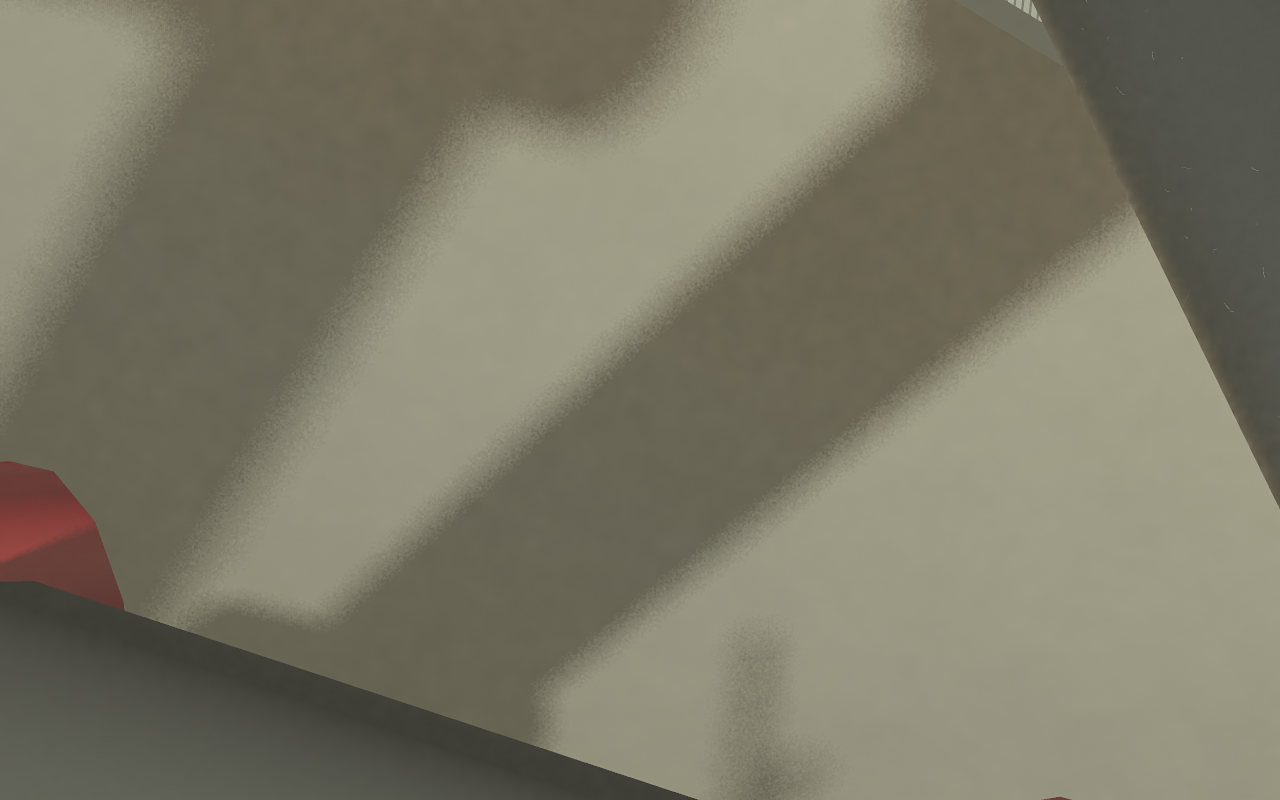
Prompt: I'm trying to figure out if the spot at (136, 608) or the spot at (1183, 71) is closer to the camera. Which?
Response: The spot at (1183, 71).

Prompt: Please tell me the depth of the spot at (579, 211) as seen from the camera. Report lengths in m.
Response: Approximately 1.43 m.

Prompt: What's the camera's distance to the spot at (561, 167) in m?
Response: Approximately 1.42 m.

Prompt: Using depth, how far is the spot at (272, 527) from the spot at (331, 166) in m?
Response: Approximately 0.25 m.

